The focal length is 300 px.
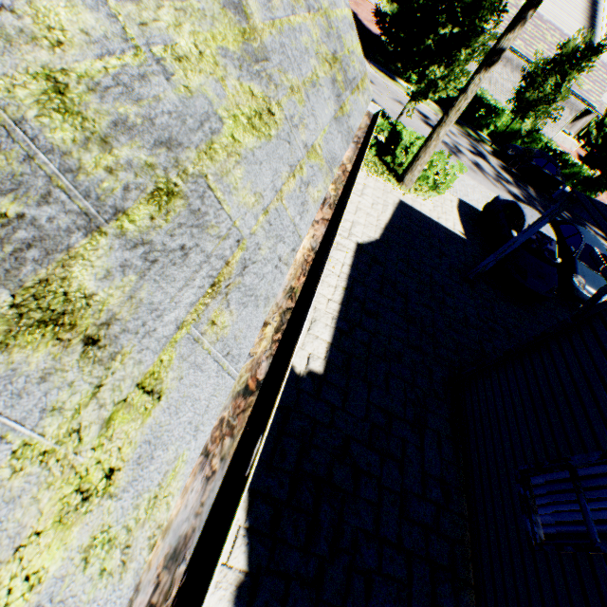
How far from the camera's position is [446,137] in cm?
1925

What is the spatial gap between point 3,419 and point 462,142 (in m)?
25.3

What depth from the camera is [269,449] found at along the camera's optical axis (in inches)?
170

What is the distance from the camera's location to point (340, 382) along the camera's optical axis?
5.46 metres

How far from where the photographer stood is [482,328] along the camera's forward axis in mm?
8375

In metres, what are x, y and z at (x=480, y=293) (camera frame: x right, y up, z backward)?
(5.52, 0.31, -9.47)

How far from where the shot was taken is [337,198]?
2539mm

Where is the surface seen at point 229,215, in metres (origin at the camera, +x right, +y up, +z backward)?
(-0.29, 0.34, -1.18)

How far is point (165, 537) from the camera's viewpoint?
3.04 ft

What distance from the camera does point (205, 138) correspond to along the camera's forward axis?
112 cm

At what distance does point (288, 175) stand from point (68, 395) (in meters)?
1.40

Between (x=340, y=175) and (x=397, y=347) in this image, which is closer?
(x=340, y=175)

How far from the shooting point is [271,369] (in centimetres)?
137

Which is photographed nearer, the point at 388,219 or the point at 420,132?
the point at 388,219

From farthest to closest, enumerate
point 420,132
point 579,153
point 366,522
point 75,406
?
point 579,153, point 420,132, point 366,522, point 75,406

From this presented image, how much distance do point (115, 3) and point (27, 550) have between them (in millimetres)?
1358

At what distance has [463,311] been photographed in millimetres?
8477

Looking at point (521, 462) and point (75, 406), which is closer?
point (75, 406)

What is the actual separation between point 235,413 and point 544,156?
2839 cm

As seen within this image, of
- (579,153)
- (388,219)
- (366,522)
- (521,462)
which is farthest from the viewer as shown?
(579,153)

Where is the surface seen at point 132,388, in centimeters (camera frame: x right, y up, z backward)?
(-43, -21, -76)

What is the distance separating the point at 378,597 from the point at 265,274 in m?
4.74

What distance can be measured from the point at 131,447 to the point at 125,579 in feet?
0.92
